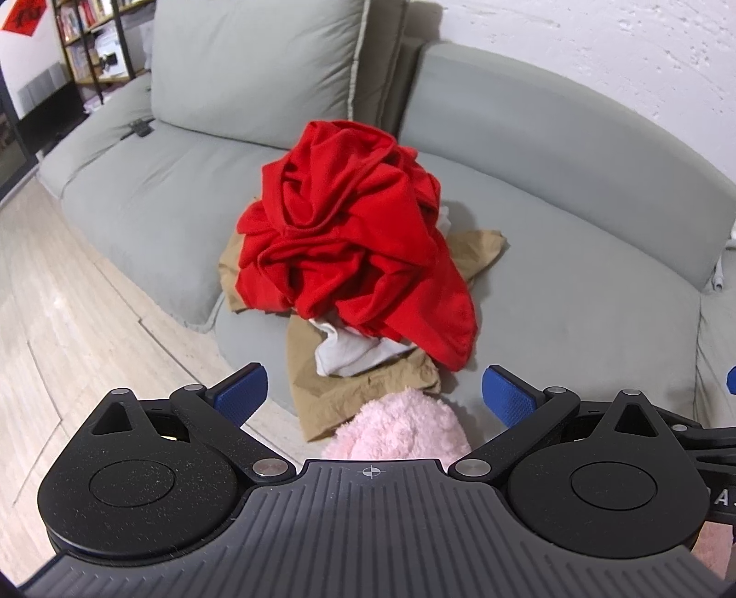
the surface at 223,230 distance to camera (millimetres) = 592
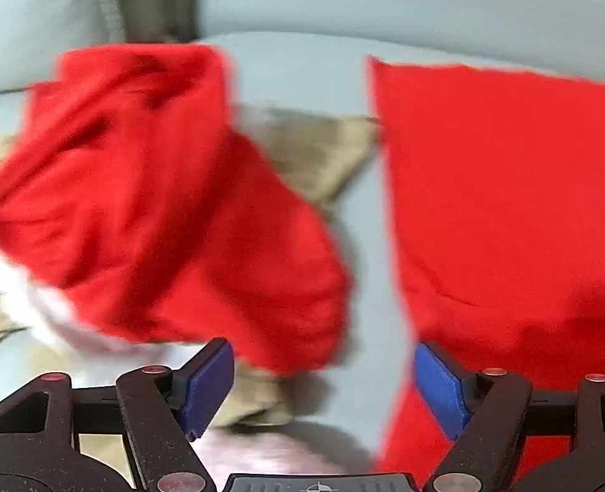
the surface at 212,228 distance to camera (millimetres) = 286
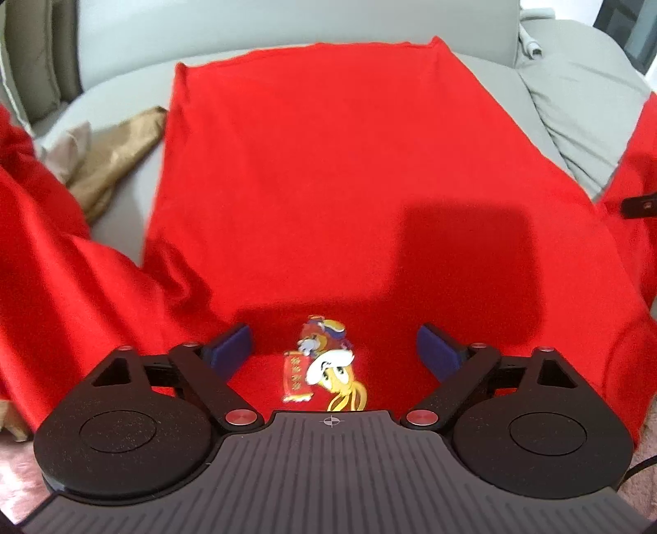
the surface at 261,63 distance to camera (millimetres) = 322
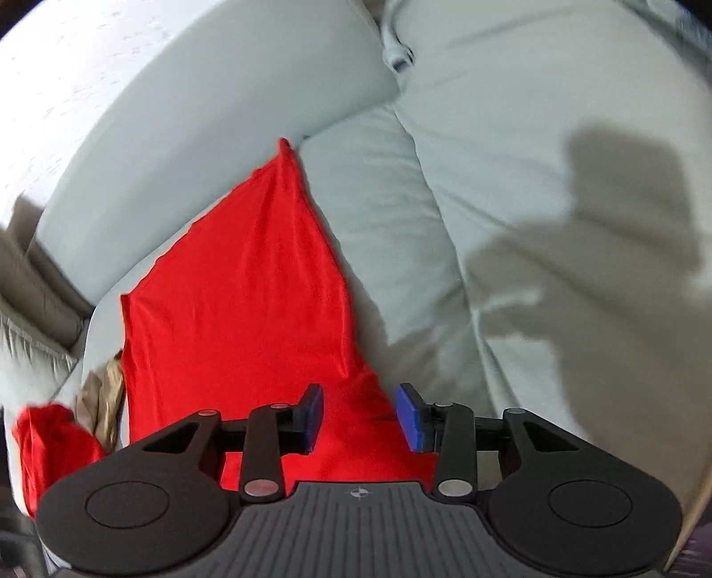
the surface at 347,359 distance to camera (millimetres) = 233
